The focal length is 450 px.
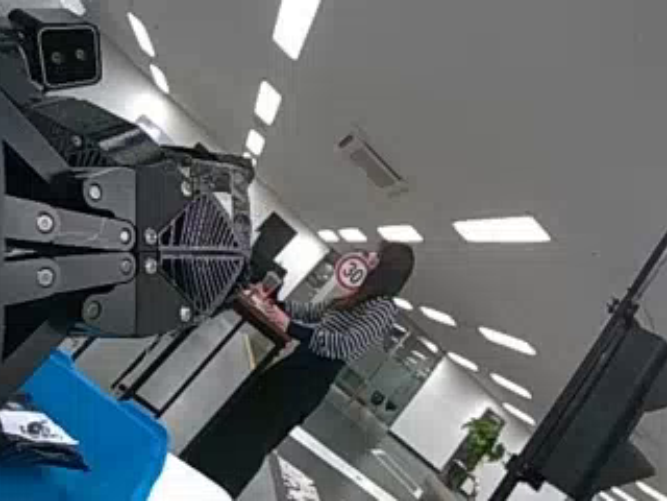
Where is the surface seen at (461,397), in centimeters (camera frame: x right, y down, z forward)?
(217.7, 248.8, 745.5)

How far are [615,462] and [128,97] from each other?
784.4cm

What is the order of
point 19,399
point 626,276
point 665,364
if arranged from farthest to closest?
point 626,276
point 665,364
point 19,399

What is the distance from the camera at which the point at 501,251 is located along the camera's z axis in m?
4.103

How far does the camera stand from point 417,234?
5180 millimetres

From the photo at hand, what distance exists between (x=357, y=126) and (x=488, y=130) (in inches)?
59.71

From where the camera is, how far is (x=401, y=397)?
24.763 ft

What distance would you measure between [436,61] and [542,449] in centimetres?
225.8

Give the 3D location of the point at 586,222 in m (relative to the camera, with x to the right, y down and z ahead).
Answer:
(1.736, -0.193, 2.924)

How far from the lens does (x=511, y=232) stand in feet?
11.815

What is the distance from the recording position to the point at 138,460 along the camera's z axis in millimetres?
597

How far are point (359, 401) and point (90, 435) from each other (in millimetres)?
7330

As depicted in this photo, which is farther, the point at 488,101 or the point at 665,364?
the point at 488,101

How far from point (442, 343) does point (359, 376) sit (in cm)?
153.5

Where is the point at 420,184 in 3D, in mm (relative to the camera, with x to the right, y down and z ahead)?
(831, -625, 4242)

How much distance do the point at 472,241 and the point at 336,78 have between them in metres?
1.982

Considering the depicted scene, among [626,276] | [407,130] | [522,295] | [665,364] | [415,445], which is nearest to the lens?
[665,364]

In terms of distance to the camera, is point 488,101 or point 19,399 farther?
point 488,101

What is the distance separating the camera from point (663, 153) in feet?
6.825

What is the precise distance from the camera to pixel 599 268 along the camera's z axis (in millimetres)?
3226

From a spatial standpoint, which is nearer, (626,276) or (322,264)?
(626,276)

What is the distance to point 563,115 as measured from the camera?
2.360 metres

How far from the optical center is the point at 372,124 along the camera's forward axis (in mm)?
3959
